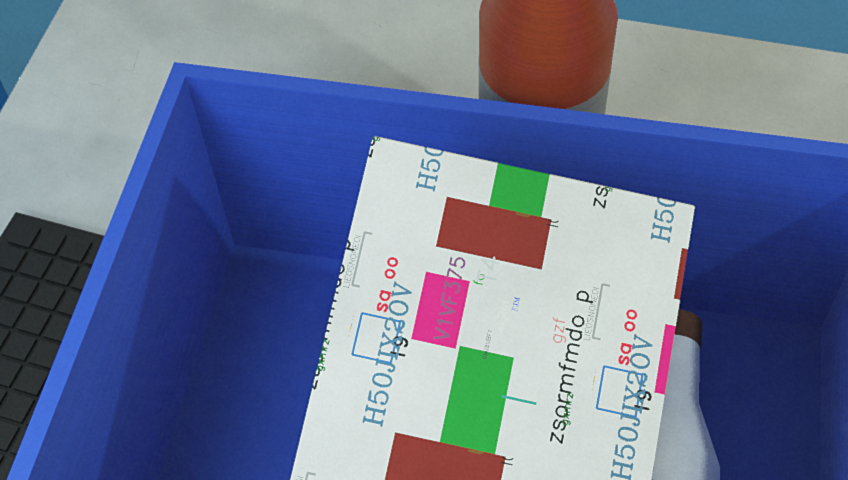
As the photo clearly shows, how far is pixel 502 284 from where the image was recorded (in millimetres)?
565

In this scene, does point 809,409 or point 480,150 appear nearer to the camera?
point 480,150

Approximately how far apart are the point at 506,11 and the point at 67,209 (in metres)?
0.361

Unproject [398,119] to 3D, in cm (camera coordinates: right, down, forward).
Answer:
(-1.4, -6.6, 67.3)

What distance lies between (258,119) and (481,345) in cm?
21.8

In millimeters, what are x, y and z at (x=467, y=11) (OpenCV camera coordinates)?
(33, -174, 931)

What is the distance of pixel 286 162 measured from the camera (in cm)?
72.6

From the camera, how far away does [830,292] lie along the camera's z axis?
73.2cm

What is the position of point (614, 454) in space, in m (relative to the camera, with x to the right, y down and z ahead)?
(0.085, 0.096, 0.546)

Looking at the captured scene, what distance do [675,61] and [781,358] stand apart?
25.1cm

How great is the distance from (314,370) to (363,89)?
19.1 centimetres

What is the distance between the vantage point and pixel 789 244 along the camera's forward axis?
2.297 feet

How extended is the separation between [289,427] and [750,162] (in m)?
0.311

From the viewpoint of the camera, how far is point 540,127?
656 millimetres

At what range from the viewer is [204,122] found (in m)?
0.708

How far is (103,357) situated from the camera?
2.014 ft

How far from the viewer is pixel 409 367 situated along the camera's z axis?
55.2 centimetres

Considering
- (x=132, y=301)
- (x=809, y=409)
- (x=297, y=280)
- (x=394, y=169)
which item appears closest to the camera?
(x=394, y=169)

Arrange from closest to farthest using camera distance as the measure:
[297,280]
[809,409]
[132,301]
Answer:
[132,301]
[809,409]
[297,280]

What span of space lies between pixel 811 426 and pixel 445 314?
0.287m

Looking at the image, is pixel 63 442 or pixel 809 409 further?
pixel 809 409

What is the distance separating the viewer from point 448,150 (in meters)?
0.687

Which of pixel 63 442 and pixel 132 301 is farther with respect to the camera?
pixel 132 301
